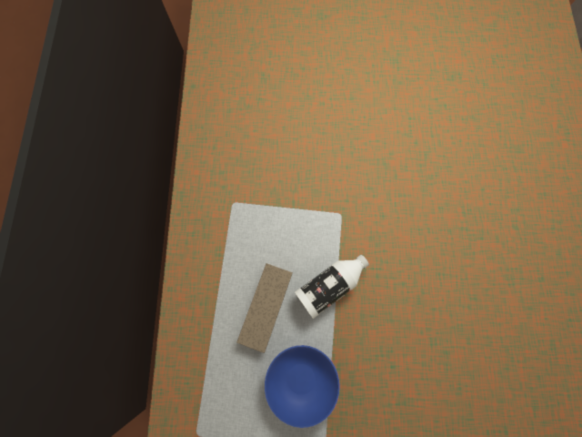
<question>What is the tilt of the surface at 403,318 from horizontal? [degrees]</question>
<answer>0°</answer>
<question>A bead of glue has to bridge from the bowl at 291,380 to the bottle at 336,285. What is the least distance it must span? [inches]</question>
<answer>2.2 inches</answer>
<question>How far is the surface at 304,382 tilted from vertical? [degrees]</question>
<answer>90°</answer>
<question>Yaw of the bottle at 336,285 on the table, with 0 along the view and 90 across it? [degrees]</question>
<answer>54°</answer>
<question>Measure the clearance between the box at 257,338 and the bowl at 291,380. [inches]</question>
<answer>1.0 inches</answer>
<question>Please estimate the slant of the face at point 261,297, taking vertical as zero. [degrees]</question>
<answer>90°</answer>
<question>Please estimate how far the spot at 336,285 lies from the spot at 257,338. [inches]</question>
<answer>8.1 inches</answer>
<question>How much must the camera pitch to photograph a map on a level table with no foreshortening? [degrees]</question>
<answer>13°</answer>
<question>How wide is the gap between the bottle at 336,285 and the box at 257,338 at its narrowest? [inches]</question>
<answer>0.7 inches</answer>
